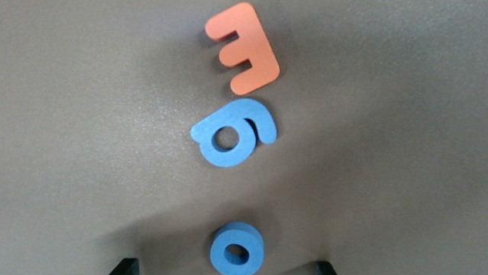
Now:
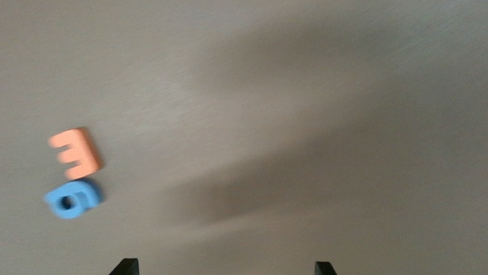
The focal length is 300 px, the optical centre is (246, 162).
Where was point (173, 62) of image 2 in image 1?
out of view
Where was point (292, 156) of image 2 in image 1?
out of view
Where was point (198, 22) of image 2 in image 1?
out of view
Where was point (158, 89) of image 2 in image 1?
out of view
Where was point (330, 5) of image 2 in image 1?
out of view
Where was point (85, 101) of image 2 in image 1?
out of view
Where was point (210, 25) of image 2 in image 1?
out of view
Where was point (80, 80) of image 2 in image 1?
out of view
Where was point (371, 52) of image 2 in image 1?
out of view
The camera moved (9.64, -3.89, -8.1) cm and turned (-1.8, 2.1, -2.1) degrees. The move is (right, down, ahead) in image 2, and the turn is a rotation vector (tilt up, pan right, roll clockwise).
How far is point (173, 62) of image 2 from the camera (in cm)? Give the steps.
Same point in image 1: out of view, so can't triangulate
Depth: about 18.7 cm
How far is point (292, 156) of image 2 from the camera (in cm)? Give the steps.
Same point in image 1: out of view, so can't triangulate
Depth: about 20.0 cm
